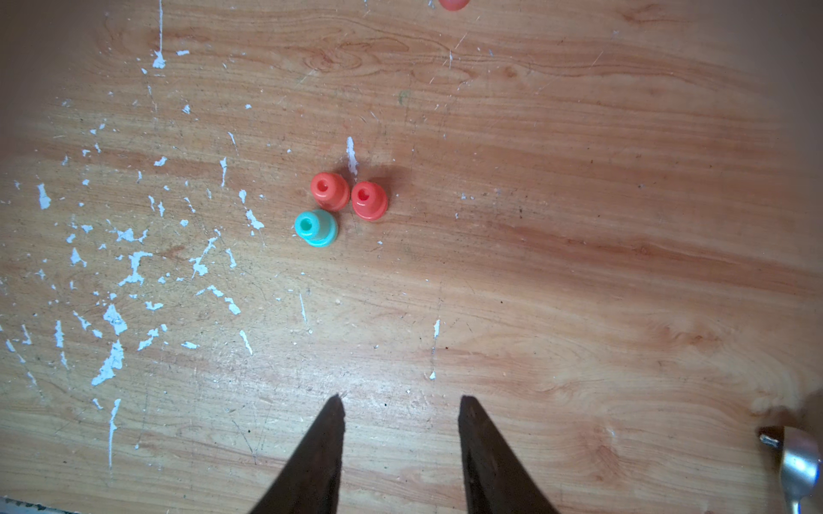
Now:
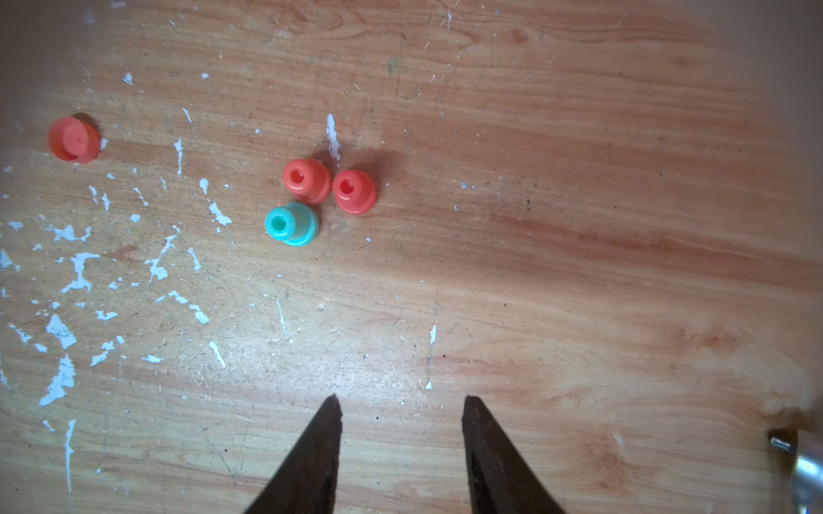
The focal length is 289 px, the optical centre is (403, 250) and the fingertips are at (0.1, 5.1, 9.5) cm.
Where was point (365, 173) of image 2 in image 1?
[378, 185]
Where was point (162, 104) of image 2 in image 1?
[212, 129]
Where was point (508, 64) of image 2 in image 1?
[501, 94]
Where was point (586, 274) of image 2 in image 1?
[574, 276]
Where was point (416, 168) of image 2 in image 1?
[422, 181]
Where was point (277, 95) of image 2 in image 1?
[306, 122]
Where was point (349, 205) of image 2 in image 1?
[364, 211]
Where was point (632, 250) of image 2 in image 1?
[617, 254]
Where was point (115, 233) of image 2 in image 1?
[167, 235]
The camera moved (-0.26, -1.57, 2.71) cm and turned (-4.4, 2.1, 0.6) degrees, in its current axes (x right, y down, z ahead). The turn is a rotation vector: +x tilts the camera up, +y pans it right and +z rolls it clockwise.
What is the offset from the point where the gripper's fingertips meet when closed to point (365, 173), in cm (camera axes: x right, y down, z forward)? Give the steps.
In image 1: (378, 185)
Lens distortion: small
With the camera's turn undone = (378, 185) rotated by (4.4, -2.1, -0.6) degrees = (366, 161)
Parallax in y = 161 - 173 = -12 px
Pixels from centre = 161 - 250 = -89 px
Depth = (focal length · move down - pixels from centre · move ahead) / parallax = (289 · (-1.57) - (-89) · 2.71) / (-12) = (-453.73 - (-241.19)) / (-12) = -212.54 / (-12) = 17.7 cm
Right of the camera ≈ -2.3 cm
Down from the camera ≈ -4.4 cm
From the fingertips = (right, down, depth) - fingertips = (-2.3, -4.4, 17.7) - (0.1, 5.1, 9.5) = (-2.4, -9.5, 8.2) cm
Between the fingers? no
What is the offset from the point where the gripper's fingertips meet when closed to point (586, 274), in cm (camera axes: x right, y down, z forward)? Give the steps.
In image 1: (574, 276)
Lens distortion: small
With the camera's turn undone = (574, 276) rotated by (4.4, -2.1, -0.6) degrees = (560, 252)
Parallax in x = 560 - 586 = -26 px
Pixels from centre = 560 - 403 = 157 px
Depth = (focal length · move right - pixels from centre · move ahead) / parallax = (289 · (-0.26) - 157 · 2.71) / (-26) = (-75.14 - 425.47) / (-26) = -500.61 / (-26) = 19.3 cm
Right of the camera = (x - centre x) · depth / focal length = (586 - 403) · 19.3 / 289 = 12.2 cm
Down from the camera = (y - centre y) · depth / focal length = (274 - 250) · 19.3 / 289 = 1.6 cm
From the fingertips = (right, down, depth) - fingertips = (12.2, 1.6, 19.3) - (0.1, 5.1, 9.5) = (12.1, -3.5, 9.8) cm
Between the fingers? no
